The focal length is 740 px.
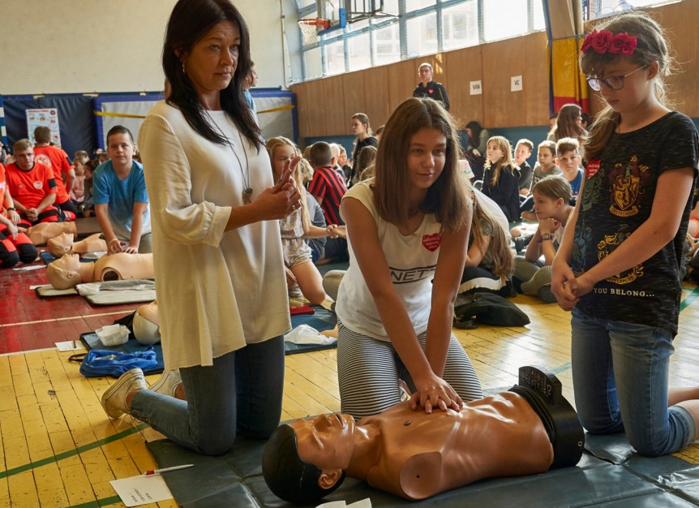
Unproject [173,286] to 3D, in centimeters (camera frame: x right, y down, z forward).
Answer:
(-63, 11, 265)

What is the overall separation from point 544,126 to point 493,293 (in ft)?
22.6

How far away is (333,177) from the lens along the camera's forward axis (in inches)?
297

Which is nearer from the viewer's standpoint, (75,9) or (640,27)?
(640,27)

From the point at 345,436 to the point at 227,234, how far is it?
884 mm

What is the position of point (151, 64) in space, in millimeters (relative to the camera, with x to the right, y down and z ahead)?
(-4860, -4640, 18245)

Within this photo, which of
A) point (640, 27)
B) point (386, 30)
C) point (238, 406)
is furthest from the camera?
point (386, 30)

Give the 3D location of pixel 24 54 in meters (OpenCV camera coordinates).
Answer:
(-7.50, -4.59, 17.17)

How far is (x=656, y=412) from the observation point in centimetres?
255

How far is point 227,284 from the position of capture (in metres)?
2.68

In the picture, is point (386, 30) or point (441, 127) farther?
point (386, 30)

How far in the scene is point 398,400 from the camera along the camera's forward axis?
108 inches

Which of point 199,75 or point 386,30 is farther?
point 386,30

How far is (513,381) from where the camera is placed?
3.66 metres

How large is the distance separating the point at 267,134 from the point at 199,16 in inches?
672

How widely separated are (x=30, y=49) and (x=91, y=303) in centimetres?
1331

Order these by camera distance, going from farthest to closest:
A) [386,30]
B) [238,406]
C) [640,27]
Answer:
[386,30], [238,406], [640,27]

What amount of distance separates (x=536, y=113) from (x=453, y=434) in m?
9.97

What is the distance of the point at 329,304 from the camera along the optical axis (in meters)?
5.67

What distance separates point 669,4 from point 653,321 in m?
7.99

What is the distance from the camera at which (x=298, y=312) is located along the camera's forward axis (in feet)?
17.7

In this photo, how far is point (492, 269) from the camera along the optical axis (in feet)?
17.7

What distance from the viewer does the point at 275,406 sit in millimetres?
2938
